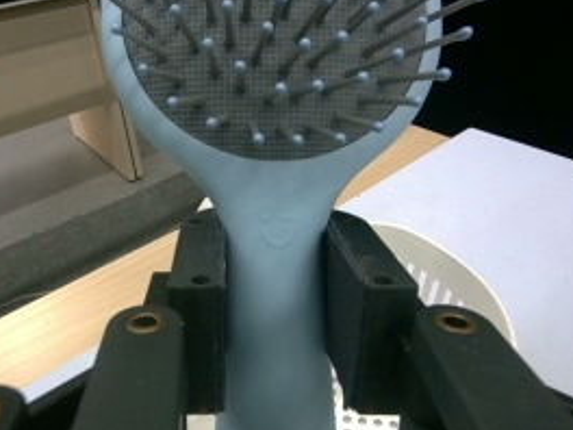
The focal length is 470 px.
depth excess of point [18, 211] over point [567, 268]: 124.4cm.
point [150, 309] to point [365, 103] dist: 5.4cm.
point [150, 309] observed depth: 7.2cm.
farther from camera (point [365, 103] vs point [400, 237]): Point [400, 237].
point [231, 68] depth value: 8.8cm.
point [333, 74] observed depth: 9.1cm.
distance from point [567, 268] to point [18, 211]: 173.1cm.
